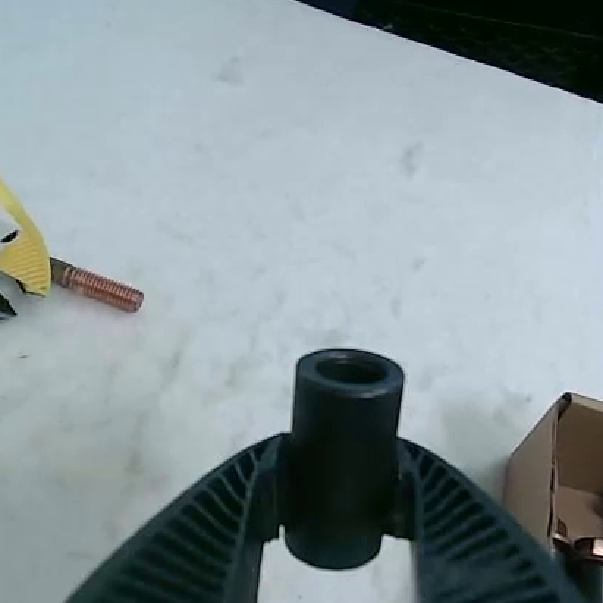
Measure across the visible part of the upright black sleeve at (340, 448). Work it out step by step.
Real size ~ 4.4 cm
Endpoints: (335, 350), (348, 568)
Size in the image = sqrt((348 - 335)**2 + (568 - 350)**2) = 218 px
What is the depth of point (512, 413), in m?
0.278
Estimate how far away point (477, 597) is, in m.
0.086
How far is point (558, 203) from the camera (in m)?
0.371
